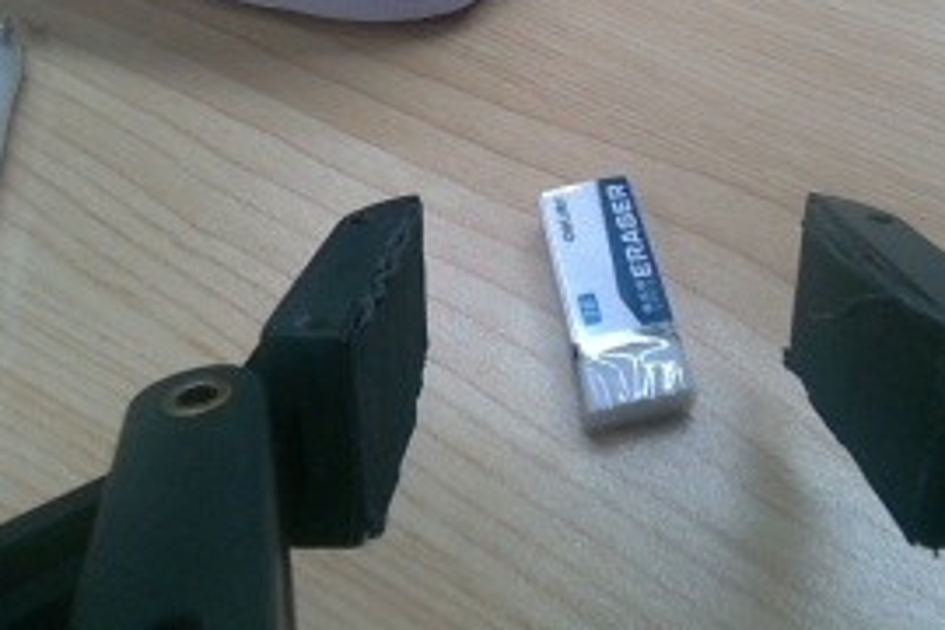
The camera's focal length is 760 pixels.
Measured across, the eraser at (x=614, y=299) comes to 1.7cm.
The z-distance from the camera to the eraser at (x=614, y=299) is 12.7cm.
